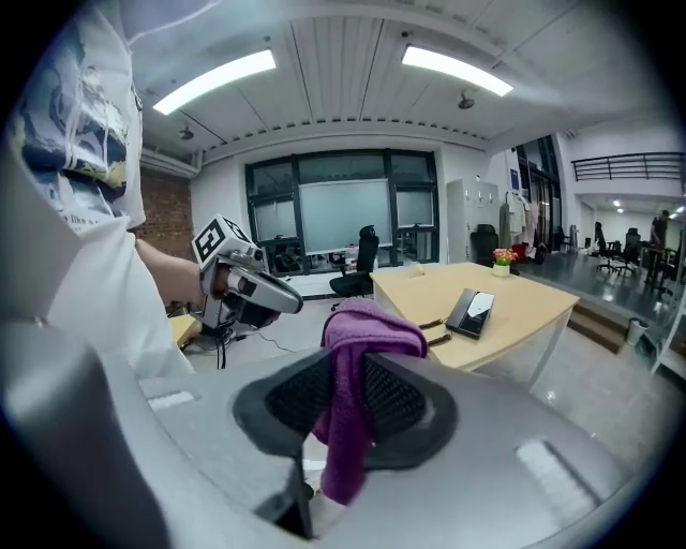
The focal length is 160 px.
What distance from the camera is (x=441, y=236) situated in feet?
9.00

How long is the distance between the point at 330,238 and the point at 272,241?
3.367 ft

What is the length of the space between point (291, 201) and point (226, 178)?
1.18 meters

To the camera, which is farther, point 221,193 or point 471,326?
point 221,193

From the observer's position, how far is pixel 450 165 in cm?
227.9

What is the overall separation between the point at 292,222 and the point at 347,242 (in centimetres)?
103.1

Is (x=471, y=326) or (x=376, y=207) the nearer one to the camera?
(x=471, y=326)

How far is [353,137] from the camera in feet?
6.93

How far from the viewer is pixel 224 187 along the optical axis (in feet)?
7.00

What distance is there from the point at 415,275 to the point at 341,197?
2.11 m

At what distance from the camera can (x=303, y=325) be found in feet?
6.32

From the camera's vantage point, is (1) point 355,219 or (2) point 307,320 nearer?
(2) point 307,320

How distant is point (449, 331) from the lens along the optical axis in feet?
1.52

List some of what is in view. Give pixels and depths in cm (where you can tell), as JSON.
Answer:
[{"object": "cloth", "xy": [353, 397]}, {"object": "phone", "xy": [472, 312], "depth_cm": 45.7}]

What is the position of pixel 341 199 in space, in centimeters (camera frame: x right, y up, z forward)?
(-12.0, 124.0, 265.5)

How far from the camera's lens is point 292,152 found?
7.645ft

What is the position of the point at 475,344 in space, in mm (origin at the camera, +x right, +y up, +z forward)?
(371, -212, 384)

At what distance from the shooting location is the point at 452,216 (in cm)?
233.1
